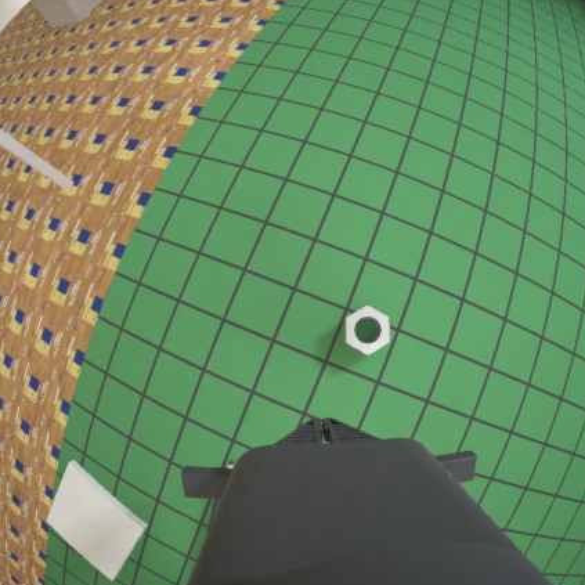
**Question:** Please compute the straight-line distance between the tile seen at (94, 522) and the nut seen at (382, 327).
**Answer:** 32.9 cm

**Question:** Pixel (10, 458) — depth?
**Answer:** 115.6 cm

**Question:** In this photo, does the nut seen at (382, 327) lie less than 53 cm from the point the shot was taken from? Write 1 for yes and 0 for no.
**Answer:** 1

